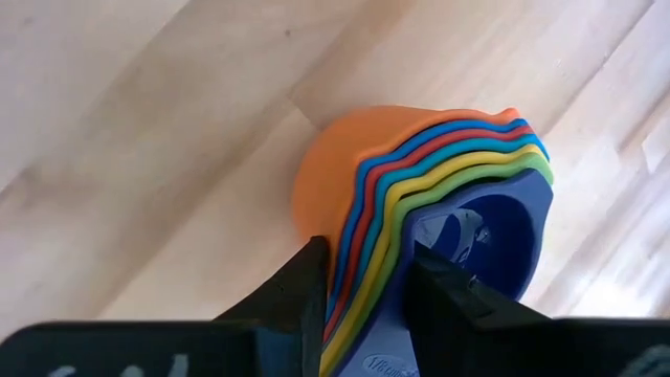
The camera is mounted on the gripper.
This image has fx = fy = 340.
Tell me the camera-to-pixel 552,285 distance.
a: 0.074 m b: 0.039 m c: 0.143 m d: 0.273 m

d

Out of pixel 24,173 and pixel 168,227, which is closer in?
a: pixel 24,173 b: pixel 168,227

a

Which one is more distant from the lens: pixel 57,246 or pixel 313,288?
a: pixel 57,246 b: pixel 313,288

a

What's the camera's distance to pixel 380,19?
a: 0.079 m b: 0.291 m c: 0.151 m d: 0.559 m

c

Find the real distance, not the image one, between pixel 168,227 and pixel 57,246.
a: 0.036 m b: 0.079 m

a

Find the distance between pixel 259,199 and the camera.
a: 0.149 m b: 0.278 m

a

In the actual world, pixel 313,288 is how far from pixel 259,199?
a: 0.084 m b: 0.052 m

a

